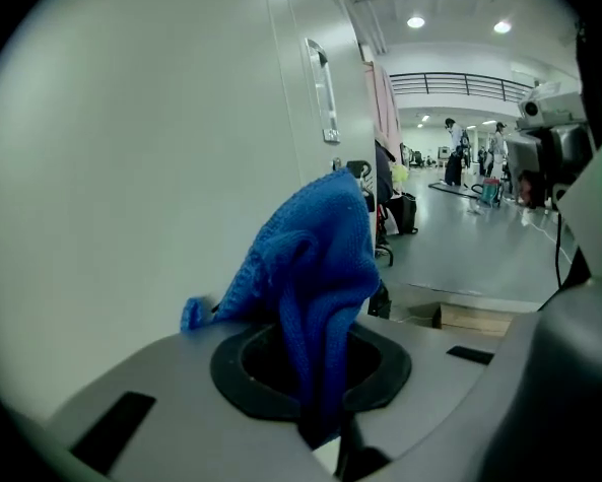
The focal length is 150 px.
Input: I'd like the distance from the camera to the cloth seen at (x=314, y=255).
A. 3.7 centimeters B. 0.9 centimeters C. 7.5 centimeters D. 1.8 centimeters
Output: C.
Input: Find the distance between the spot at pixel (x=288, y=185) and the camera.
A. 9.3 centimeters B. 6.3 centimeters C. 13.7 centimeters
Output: A.
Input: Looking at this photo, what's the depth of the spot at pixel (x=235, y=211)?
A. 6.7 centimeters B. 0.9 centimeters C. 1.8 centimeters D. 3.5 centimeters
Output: A.
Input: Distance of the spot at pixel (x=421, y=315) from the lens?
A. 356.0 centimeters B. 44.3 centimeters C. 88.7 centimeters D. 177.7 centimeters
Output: C.
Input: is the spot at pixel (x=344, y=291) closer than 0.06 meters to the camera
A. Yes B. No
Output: B.
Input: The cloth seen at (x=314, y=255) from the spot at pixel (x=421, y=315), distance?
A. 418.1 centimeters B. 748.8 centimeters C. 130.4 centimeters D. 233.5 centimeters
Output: C.
